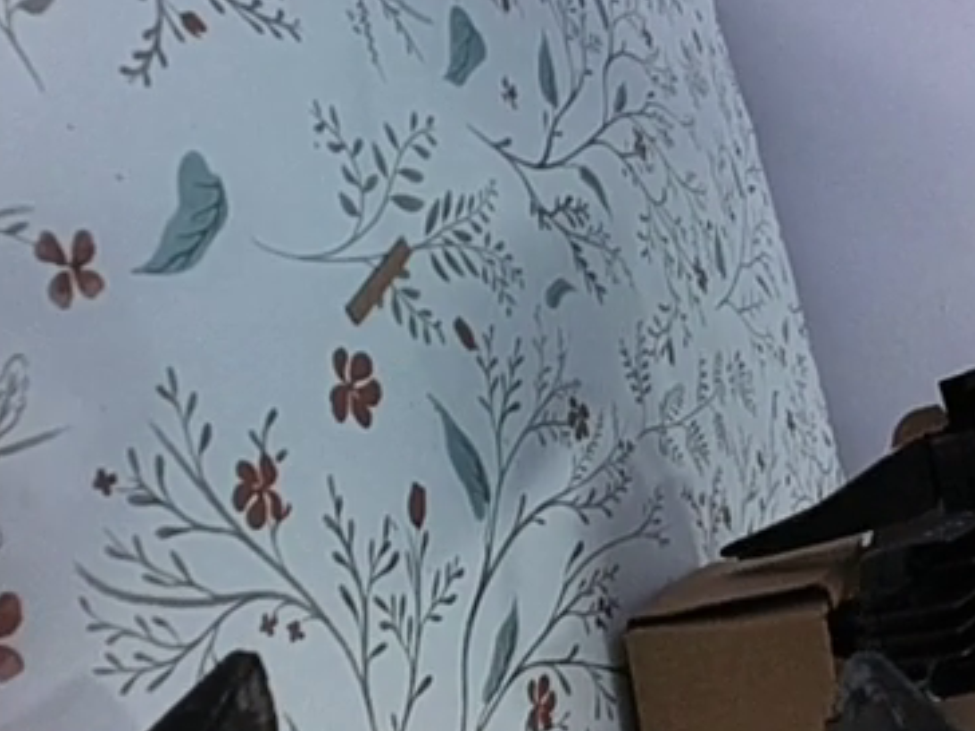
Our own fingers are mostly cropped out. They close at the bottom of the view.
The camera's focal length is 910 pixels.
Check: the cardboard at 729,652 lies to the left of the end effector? no
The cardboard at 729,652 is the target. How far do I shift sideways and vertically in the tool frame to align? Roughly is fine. right: 0.05 metres, then down: 0.11 metres
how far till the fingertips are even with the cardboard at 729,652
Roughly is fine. 0.10 metres
